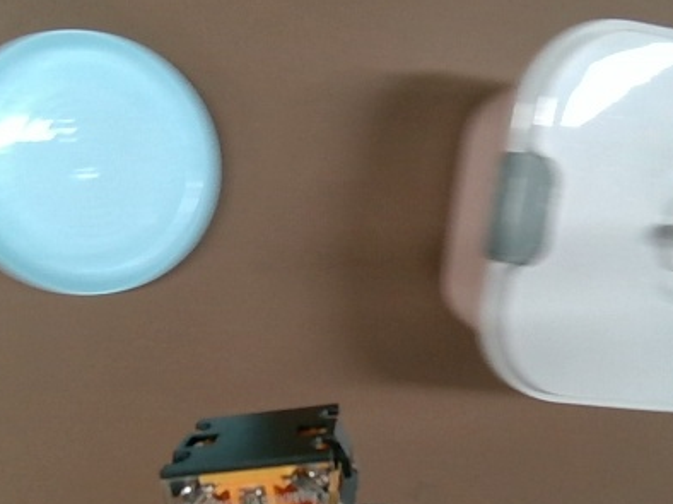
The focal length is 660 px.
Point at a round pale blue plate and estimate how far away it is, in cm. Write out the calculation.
Position in the image: (79, 154)
Edge pixels: (78, 31), (78, 293)
Size in the image = 293 - 31 = 262 px
Real size ≈ 18.4 cm
Distance = focal length * real size / size in the image = 660 * 18.4 / 262 = 46.4 cm
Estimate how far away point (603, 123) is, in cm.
39.6
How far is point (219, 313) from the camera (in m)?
0.53
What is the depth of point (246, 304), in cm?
53.2
